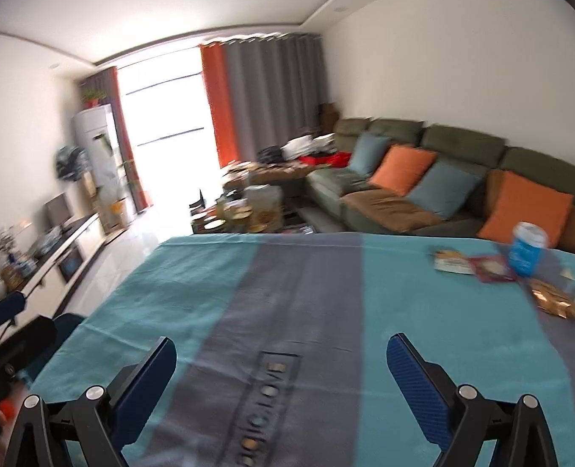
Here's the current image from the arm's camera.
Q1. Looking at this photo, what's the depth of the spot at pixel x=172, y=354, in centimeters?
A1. 9.0 centimeters.

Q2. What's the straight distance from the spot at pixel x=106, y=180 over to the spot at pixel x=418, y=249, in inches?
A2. 171.8 inches.

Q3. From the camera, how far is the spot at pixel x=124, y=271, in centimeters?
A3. 227.2 centimeters.

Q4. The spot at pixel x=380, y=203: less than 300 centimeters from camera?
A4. Yes.

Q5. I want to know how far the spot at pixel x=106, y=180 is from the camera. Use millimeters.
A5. 3348 millimeters.

